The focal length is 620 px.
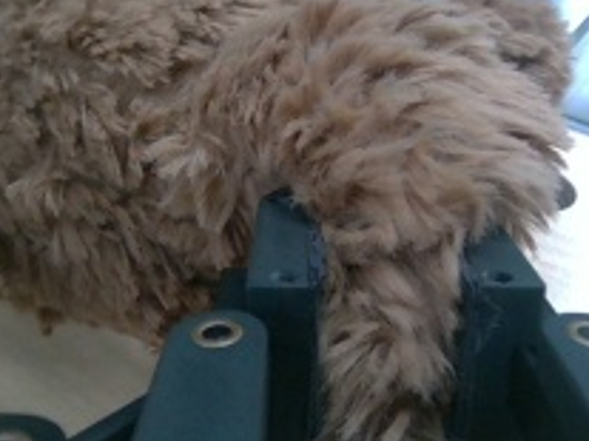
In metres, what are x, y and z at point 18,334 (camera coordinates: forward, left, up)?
(0.278, 0.122, -0.050)

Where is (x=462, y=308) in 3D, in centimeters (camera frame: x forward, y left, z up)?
(8.8, -2.4, -1.3)

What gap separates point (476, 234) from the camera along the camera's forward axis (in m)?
0.09

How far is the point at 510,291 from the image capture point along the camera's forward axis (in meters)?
0.08

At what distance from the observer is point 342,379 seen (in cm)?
8.9

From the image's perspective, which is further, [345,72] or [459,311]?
[345,72]

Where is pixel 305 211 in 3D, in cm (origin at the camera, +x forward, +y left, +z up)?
(10.1, -0.2, 0.1)

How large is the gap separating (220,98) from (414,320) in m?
0.06

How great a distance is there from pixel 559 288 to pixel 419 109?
24.7 cm

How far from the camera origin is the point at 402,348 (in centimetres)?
8.8

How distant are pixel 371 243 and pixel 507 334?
0.075ft

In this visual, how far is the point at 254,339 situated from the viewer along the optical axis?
7.4cm

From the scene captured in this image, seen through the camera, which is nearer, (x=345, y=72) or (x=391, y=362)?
(x=391, y=362)

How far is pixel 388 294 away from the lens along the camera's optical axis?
0.295 ft

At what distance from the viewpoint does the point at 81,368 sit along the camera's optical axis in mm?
265

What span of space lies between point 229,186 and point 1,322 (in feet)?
0.68

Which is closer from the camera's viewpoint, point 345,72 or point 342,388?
point 342,388

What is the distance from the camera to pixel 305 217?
9.9 centimetres

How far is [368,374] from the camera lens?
0.09 metres
